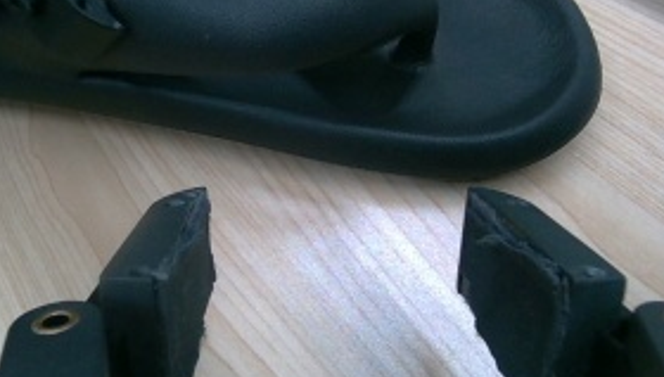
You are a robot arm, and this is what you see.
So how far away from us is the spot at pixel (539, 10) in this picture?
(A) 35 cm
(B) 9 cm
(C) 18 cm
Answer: C
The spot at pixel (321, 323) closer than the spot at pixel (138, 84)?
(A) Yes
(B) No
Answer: A
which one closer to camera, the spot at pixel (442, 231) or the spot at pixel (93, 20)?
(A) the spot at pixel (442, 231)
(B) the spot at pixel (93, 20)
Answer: B
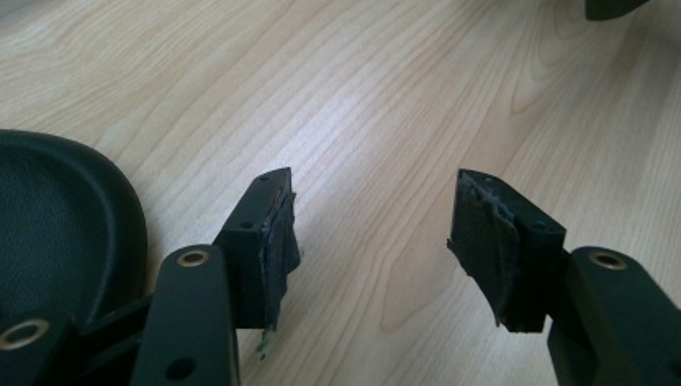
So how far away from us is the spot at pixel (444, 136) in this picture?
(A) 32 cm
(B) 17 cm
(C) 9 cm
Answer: B
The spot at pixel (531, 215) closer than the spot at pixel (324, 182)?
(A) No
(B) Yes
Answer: B
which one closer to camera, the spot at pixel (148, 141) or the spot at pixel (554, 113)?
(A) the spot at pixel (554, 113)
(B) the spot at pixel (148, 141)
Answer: B
